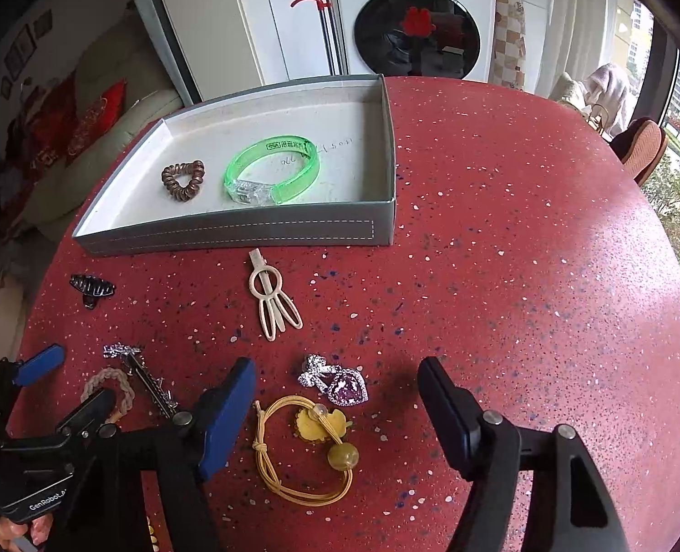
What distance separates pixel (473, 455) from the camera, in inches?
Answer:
Approx. 2.4 inches
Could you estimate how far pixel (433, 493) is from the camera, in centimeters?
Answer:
Approx. 9.3 centimeters
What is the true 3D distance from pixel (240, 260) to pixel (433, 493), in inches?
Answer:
Approx. 6.8 inches
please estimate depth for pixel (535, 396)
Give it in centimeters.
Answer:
Approx. 10.8 centimeters
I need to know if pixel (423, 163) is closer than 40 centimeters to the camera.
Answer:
Yes
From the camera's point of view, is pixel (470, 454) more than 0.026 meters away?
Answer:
Yes
